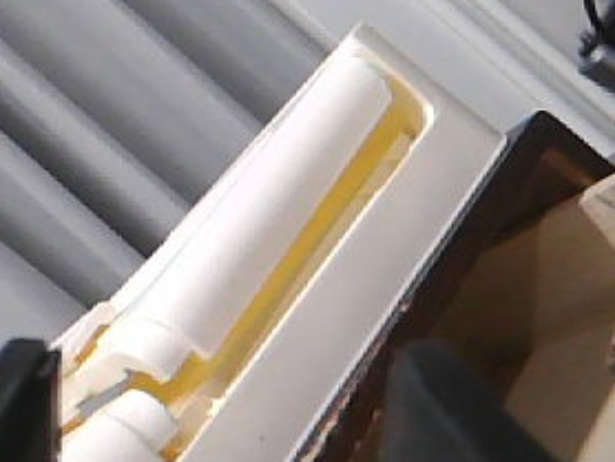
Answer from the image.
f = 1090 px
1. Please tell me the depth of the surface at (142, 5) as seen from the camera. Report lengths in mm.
Approximately 1074 millimetres.
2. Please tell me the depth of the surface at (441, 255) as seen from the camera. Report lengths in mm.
Approximately 378 millimetres.
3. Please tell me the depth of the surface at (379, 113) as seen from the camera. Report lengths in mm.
Approximately 396 millimetres.
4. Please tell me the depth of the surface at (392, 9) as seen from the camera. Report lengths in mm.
Approximately 1171 millimetres.
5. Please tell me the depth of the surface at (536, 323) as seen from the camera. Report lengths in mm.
Approximately 474 millimetres.
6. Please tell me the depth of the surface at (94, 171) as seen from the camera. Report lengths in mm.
Approximately 962 millimetres.
